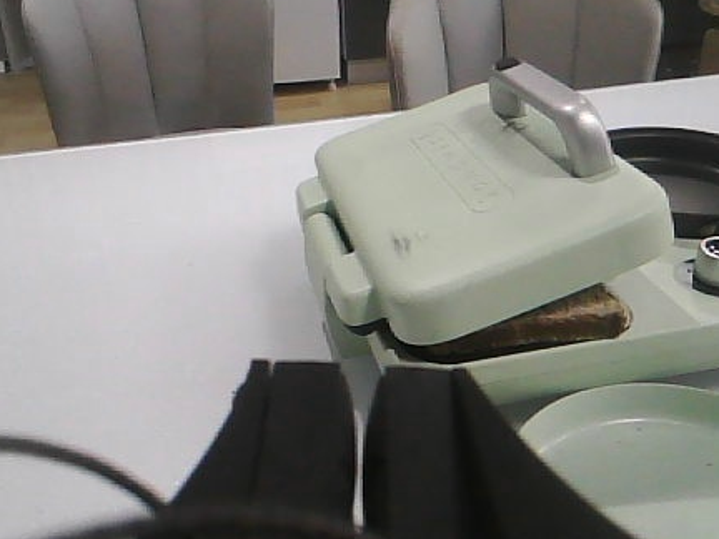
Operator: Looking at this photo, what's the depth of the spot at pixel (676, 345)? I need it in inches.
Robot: 18.4
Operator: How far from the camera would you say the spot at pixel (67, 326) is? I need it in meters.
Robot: 0.593
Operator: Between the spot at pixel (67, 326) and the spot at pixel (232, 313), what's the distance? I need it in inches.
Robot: 4.6
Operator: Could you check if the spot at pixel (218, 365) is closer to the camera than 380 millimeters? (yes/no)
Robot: no
